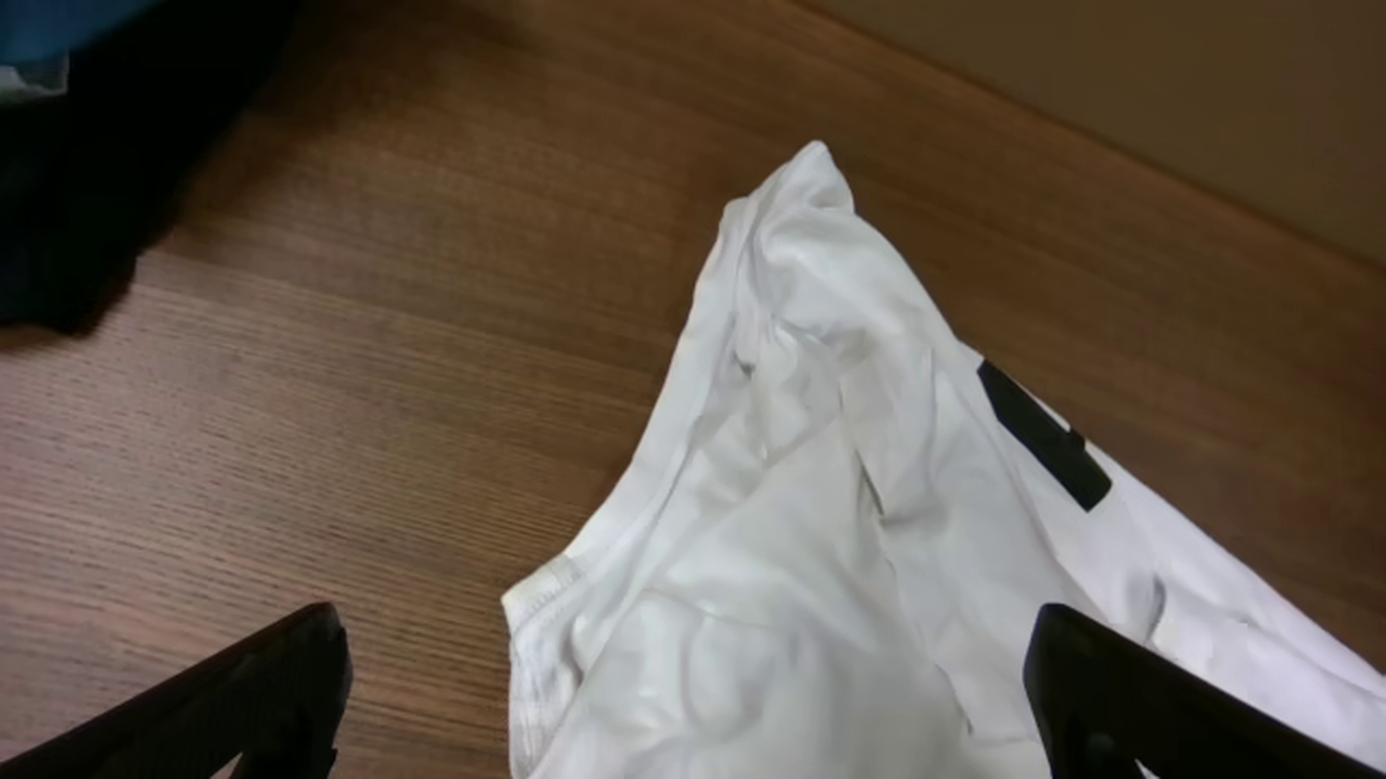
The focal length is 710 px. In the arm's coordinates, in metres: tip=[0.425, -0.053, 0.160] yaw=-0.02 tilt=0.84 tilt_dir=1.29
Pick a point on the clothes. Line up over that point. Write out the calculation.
Clothes: pixel (867, 563)
Spot straight below the gripper: (558, 641)
Error right in the image ≈ 0.120 m
Error up in the image ≈ 0.031 m
Image right, in the arm's axes = (cos(yaw), sin(yaw)) = (cos(-0.02), sin(-0.02)) = (1.000, -0.020)
Image up, in the arm's axes = (-sin(yaw), cos(yaw)) = (0.020, 1.000)
Move = error right · image right + error up · image up = 0.120 · (1.000, -0.020) + 0.031 · (0.020, 1.000) = (0.121, 0.029) m
Target = tip + move = (0.425, -0.053) + (0.121, 0.029) = (0.546, -0.024) m
Length of the move = √(0.121² + 0.029²) = 0.124 m
Already lined up (within 0.02 m)? 0.124 ≥ 0.02, so no
